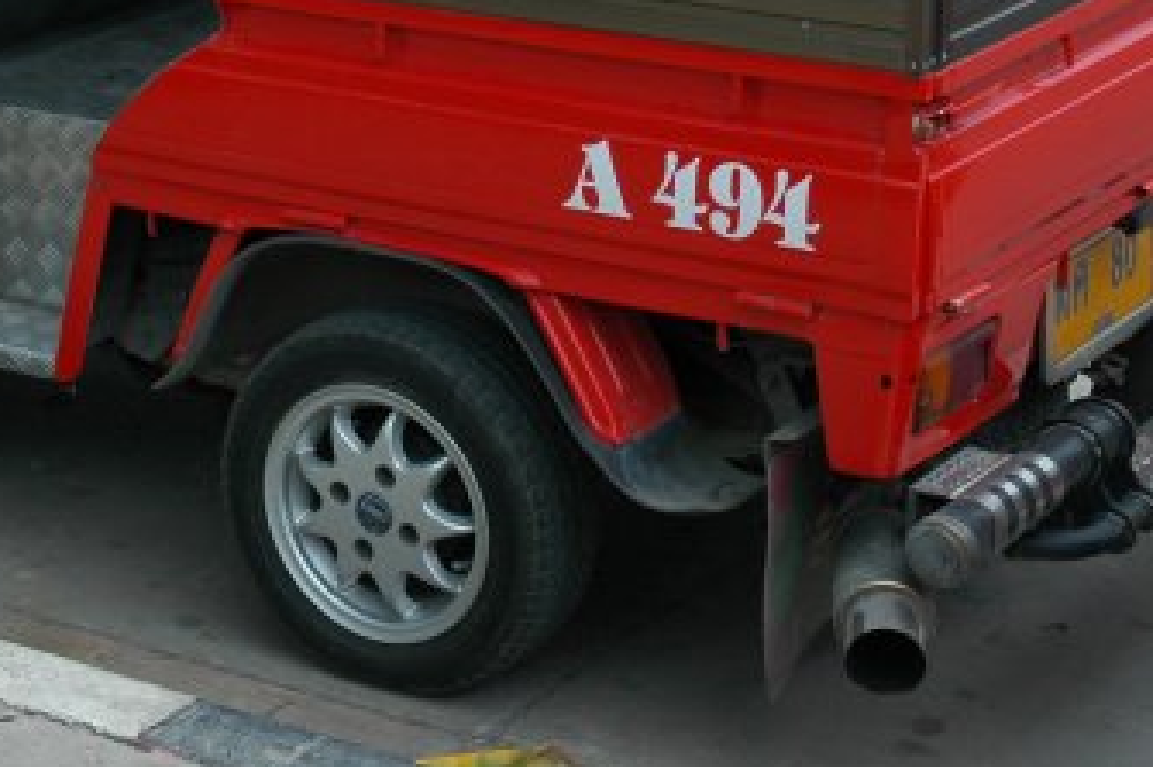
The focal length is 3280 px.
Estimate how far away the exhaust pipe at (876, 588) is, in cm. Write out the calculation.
Endpoints: (883, 503), (882, 695)
True span ≈ 23.3 cm
Span in the image = √((883 - 882)² + (695 - 503)²) = 192 px
Distance = focal length × true span / span in the image = 3280 × 23.3 / 192 = 398.0 cm
